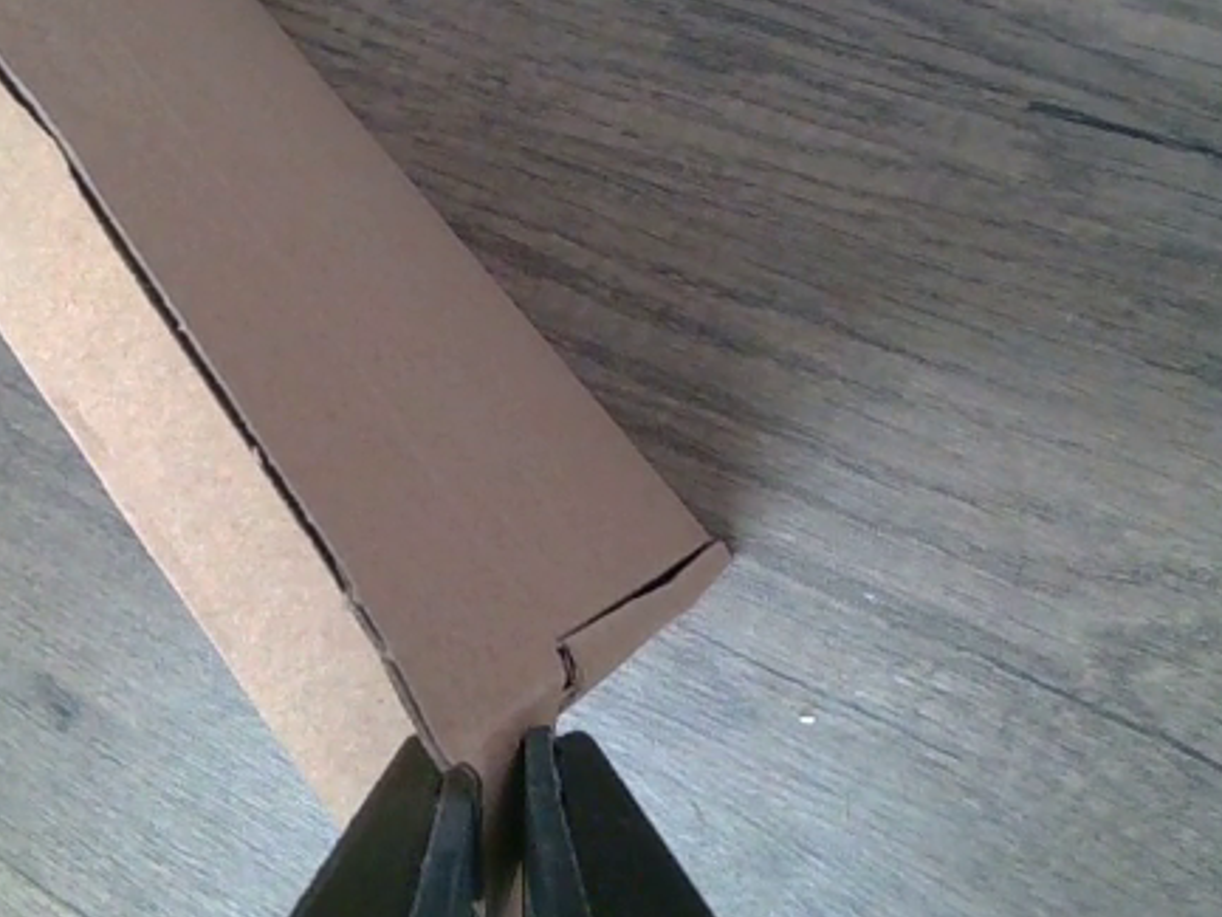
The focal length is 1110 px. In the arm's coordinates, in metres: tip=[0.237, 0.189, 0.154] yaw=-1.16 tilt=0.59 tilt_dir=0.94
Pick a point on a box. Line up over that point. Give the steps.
Box: pixel (419, 540)
Going straight down, the gripper lands at: (499, 793)
Gap right in the image ≈ -0.018 m
Gap up in the image ≈ 0.021 m
Image right, in the arm's axes = (cos(yaw), sin(yaw)) = (cos(-1.16), sin(-1.16)) = (0.399, -0.917)
Image up, in the arm's axes = (-sin(yaw), cos(yaw)) = (0.917, 0.399)
Move = gap right · image right + gap up · image up = -0.018 · (0.399, -0.917) + 0.021 · (0.917, 0.399) = (0.012, 0.025) m
Goal = tip + move = (0.237, 0.189) + (0.012, 0.025) = (0.249, 0.214) m
Distance to move = √(0.012² + 0.025²) = 0.028 m
Lined up before moving (within 0.02 m)? 0.028 ≥ 0.02, so no
